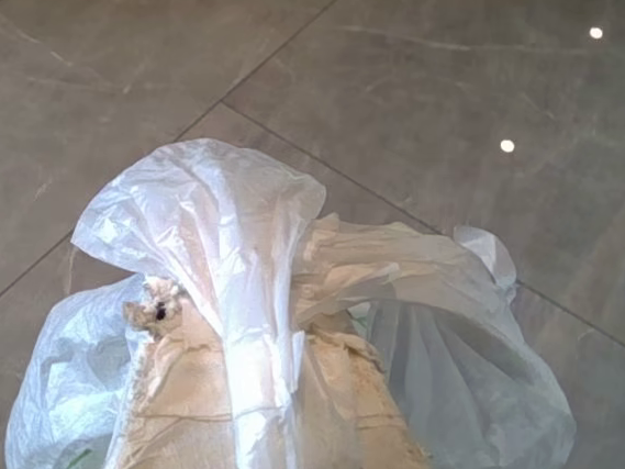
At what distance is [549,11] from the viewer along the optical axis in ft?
3.920

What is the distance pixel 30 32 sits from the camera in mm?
1055

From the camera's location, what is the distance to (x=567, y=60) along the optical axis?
44.54 inches

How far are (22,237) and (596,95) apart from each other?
2.681ft

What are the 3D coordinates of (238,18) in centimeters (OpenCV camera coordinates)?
(-11.8, -33.5, 111.5)

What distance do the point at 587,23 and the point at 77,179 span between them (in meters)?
0.806

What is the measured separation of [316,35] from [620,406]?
2.122ft

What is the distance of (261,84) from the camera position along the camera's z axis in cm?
103.8

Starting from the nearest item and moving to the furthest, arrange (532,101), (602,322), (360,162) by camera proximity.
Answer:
(602,322)
(360,162)
(532,101)

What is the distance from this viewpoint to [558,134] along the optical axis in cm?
104.4

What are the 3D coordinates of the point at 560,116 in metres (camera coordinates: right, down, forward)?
(0.331, -0.160, 1.064)

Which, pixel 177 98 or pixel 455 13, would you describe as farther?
pixel 455 13

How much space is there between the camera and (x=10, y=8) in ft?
3.545

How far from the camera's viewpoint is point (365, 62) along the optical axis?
3.563 ft

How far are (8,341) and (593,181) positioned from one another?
0.764 meters

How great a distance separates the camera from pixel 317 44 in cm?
109.8

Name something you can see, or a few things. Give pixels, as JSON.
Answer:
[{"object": "trash bag", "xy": [240, 230]}]

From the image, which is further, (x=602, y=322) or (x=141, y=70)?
(x=141, y=70)
